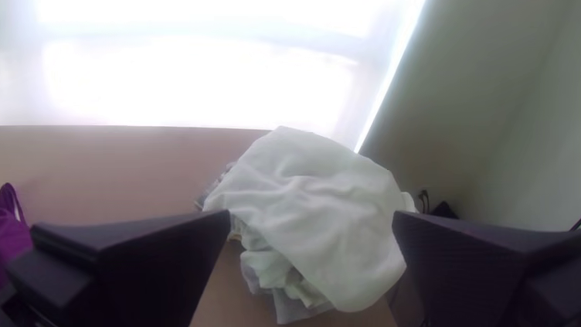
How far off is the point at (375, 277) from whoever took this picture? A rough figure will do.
28 centimeters.
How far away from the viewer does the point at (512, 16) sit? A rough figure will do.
66 centimeters.
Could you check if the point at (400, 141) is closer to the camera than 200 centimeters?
Yes.
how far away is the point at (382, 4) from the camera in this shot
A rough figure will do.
63 centimeters.
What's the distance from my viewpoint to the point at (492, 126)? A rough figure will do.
107 centimeters.
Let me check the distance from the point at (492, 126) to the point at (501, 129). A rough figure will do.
11 centimeters.
